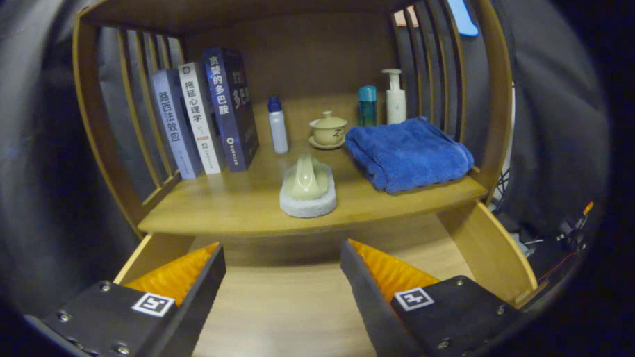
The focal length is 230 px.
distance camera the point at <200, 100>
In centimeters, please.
33.7

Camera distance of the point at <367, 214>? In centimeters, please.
27.6

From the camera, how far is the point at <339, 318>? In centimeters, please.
25.1

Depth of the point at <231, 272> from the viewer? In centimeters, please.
32.7

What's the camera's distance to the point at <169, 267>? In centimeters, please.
9.5

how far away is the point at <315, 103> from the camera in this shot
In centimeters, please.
51.2

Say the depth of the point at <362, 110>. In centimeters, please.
45.9

